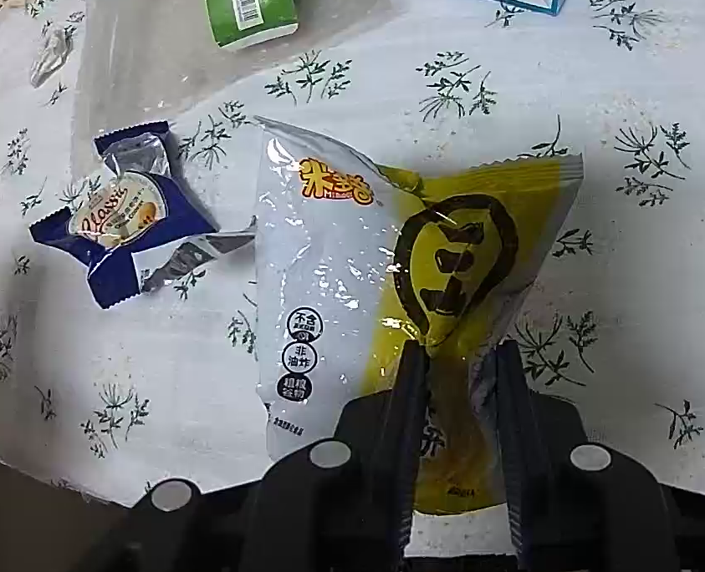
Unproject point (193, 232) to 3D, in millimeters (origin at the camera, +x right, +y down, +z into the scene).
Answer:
(-76, -23, 236)

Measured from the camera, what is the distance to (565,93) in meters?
0.213

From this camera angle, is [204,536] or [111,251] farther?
[111,251]

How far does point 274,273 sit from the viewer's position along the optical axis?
0.141 metres

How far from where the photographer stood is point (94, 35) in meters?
0.327

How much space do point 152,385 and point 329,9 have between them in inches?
8.71

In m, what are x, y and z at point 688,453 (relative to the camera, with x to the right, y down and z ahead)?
(0.125, 0.070, 0.162)

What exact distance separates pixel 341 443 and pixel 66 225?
0.215 m

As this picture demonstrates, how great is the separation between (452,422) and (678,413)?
0.376ft

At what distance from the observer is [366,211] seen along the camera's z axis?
0.129 m

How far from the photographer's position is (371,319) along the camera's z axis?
0.136 m

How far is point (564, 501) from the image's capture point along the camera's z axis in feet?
0.224

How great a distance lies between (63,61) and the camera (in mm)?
333

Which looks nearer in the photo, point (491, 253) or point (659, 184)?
point (491, 253)

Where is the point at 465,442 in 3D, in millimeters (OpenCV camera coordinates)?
(25, 37, 116)

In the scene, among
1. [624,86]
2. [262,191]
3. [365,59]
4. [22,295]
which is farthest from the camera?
[22,295]

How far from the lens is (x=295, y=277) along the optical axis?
139 mm

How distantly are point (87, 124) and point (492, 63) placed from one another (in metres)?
0.257

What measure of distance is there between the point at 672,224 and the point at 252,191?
19.3 cm

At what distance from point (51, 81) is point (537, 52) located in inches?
13.77

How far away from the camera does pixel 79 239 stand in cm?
23.5

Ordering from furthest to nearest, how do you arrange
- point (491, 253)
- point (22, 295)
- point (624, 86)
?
1. point (22, 295)
2. point (624, 86)
3. point (491, 253)

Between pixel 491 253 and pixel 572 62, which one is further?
pixel 572 62
